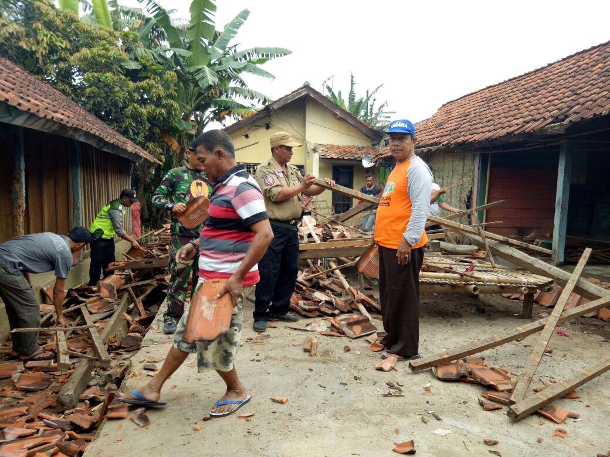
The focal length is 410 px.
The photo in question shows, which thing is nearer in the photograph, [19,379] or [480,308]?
[19,379]

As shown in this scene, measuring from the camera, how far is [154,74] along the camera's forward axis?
43.8ft

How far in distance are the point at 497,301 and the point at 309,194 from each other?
137 inches

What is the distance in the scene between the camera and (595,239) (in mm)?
10102

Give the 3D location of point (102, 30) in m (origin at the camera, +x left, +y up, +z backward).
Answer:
(6.17, 6.05, -12.34)

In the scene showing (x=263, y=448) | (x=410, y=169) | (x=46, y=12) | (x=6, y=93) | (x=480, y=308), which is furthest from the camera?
(x=46, y=12)

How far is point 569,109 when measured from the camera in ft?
23.2

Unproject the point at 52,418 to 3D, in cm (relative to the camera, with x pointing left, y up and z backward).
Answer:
(193, -146, -310)

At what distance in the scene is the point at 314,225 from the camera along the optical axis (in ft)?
26.6

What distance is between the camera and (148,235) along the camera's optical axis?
10664mm

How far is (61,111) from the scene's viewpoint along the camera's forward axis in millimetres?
6031

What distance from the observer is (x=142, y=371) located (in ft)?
10.9

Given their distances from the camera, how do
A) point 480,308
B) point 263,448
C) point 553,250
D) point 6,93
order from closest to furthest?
point 263,448
point 6,93
point 480,308
point 553,250

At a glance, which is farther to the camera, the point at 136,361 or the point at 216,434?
the point at 136,361

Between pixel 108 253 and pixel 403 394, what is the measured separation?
234 inches

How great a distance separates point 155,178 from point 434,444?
1668 centimetres

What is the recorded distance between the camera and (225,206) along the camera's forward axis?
98.5 inches

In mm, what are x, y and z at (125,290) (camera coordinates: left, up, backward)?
(2991, -1033, -6762)

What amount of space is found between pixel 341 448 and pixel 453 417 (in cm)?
85

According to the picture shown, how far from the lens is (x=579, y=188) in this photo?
32.8 ft

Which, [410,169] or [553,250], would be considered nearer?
[410,169]

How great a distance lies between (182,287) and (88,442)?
5.56 feet

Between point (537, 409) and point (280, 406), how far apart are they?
1727 mm
